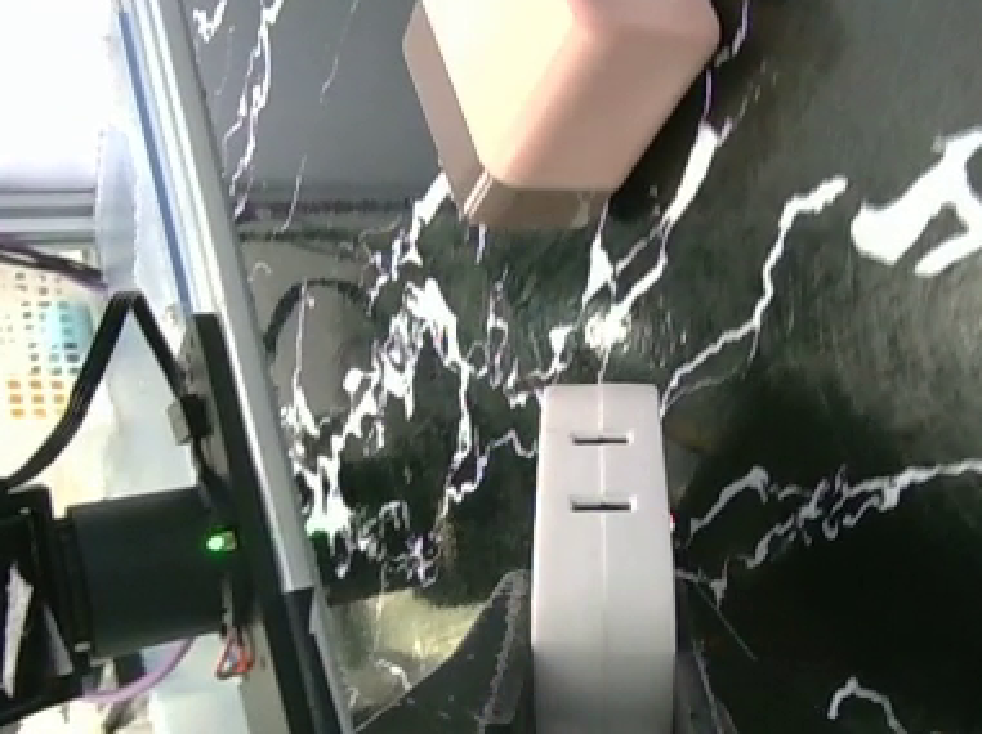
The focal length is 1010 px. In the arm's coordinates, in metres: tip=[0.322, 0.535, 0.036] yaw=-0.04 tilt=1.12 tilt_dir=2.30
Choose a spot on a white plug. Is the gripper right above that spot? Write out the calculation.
White plug: pixel (604, 503)
Where the gripper would land: (723, 563)
Gap right in the image ≈ 0.014 m (measured parallel to the ground, though from here the point appears left of the landing spot)
Gap up in the image ≈ 0.017 m
Image right, in the arm's axes = (cos(yaw), sin(yaw)) = (cos(-0.04), sin(-0.04)) = (0.999, -0.040)
Image up, in the arm's axes = (-sin(yaw), cos(yaw)) = (0.040, 0.999)
Move = gap right × image right + gap up × image up = 0.014 × (0.999, -0.040) + 0.017 × (0.040, 0.999) = (0.015, 0.016) m
New position = tip + move = (0.322, 0.535) + (0.015, 0.016) = (0.337, 0.551) m
Distance to move = √(0.015² + 0.016²) = 0.022 m
Lined up (within 0.02 m)? 0.022 ≥ 0.02, so no
